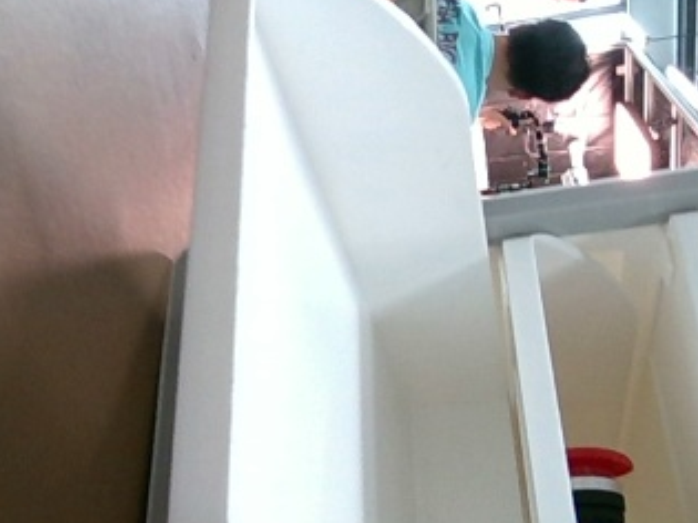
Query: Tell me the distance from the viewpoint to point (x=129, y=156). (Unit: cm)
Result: The depth is 35.1 cm.
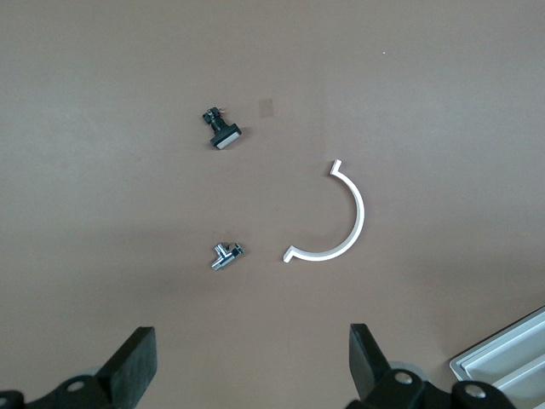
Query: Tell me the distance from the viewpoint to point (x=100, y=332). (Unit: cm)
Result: The depth is 60.7 cm.
